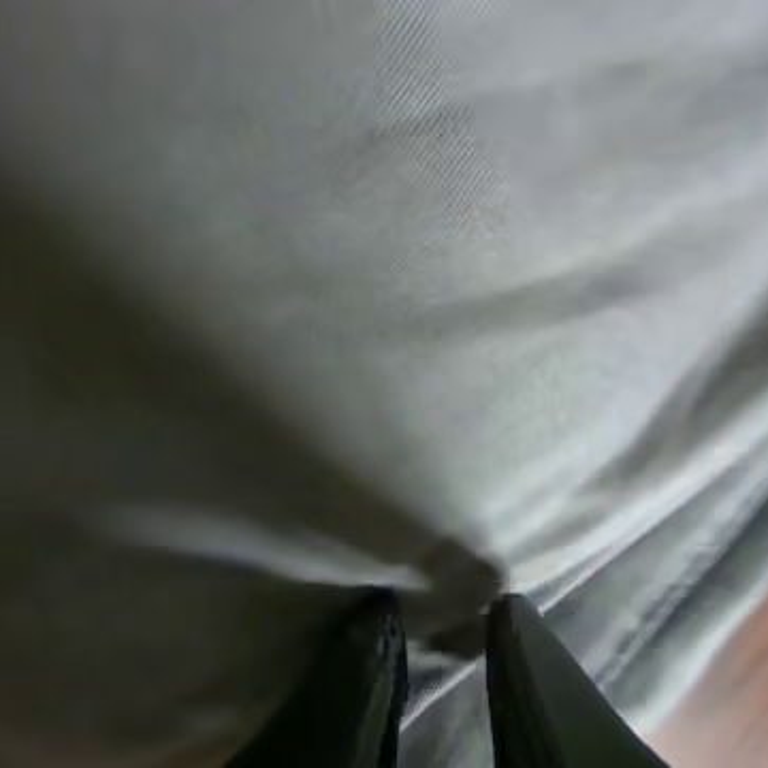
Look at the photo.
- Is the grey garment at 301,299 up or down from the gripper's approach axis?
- Up.
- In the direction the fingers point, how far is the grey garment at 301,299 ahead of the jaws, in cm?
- 1.9cm.
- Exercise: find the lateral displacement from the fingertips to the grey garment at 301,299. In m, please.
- Left: 0.019m.
